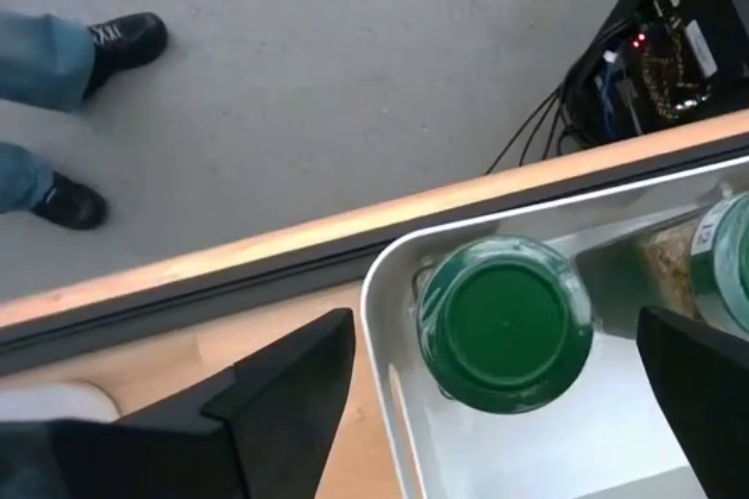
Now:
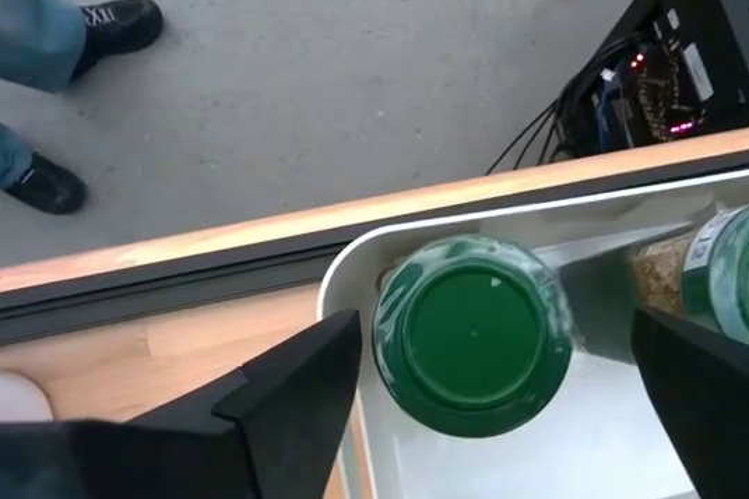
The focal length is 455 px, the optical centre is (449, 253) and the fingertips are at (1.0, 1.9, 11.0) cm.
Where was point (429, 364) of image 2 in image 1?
[468, 352]
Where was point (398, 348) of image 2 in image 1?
[441, 340]
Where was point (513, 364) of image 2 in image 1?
[542, 348]
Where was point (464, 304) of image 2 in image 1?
[496, 297]
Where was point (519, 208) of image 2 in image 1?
[535, 205]
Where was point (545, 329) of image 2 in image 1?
[568, 315]
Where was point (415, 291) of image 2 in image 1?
[452, 289]
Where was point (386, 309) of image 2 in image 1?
[428, 306]
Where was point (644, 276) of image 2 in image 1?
[655, 260]
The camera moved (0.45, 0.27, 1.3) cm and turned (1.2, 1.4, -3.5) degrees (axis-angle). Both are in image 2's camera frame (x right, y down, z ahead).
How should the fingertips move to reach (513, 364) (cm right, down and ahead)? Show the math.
Match in image 1: (542, 348)
Lens distortion: small, but the parallax is too slight for a reliable depth
Depth: about 10.8 cm
Right of the camera = (x - centre x) * depth / focal length = (513 - 449) * 10.8 / 455 = 1.5 cm
Down from the camera = (y - centre y) * depth / focal length = (364 - 253) * 10.8 / 455 = 2.6 cm
From the fingertips = (right, down, depth) - fingertips = (1.5, 2.6, 10.8) - (1.0, 1.9, 11.0) = (0.5, 0.7, -0.2) cm
Between the fingers? yes
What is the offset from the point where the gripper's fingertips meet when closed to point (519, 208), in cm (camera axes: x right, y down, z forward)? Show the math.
Match in image 1: (535, 205)
Lens distortion: small
With the camera's turn undone = (535, 205) rotated by (-1.2, -1.4, 3.5) degrees = (526, 220)
Shift in y = 220 - 208 = 12 px
Pixels from centre = 220 - 253 = -33 px
Depth = (focal length * move down - pixels from centre * move ahead) / shift = (455 * 0.27 - (-33) * 1.3) / 12 = (122.85 - (-42.9)) / 12 = 165.75 / 12 = 13.8 cm
Right of the camera = (x - centre x) * depth / focal length = (519 - 449) * 13.8 / 455 = 2.1 cm
Down from the camera = (y - centre y) * depth / focal length = (208 - 253) * 13.8 / 455 = -1.4 cm
From the fingertips = (right, down, depth) - fingertips = (2.1, -1.4, 13.8) - (1.0, 1.9, 11.0) = (1.1, -3.3, 2.8) cm
Between the fingers? no
